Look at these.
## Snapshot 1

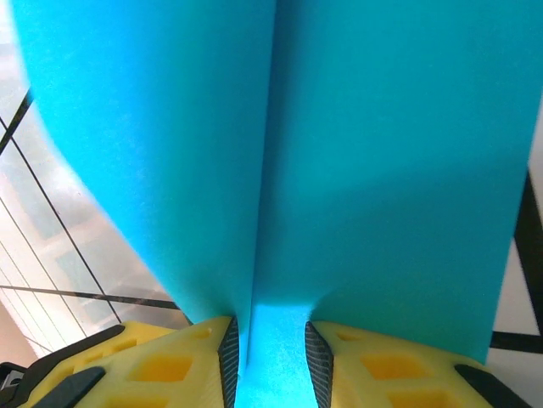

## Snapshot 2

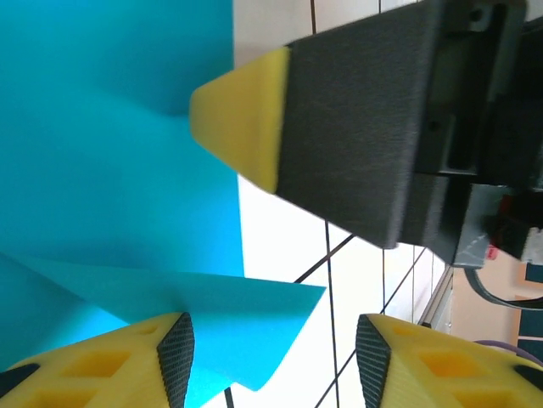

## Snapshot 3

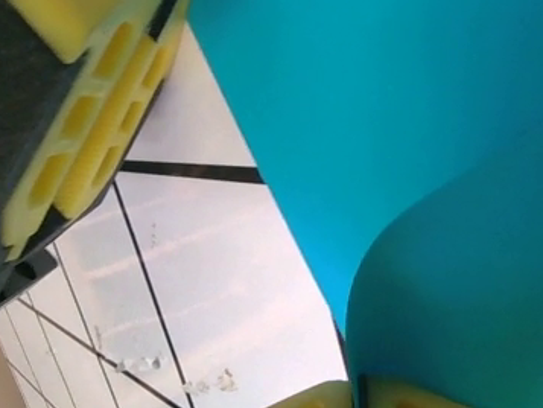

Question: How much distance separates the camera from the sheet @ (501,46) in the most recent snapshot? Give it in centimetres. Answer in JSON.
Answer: {"value_cm": 7.5}

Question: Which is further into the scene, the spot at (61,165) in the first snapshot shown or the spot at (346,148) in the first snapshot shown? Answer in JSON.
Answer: {"value": "spot at (61,165) in the first snapshot shown"}

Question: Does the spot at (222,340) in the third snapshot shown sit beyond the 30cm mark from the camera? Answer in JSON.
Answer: {"value": false}

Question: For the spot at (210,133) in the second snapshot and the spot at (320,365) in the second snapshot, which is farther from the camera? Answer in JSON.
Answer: {"value": "spot at (320,365) in the second snapshot"}

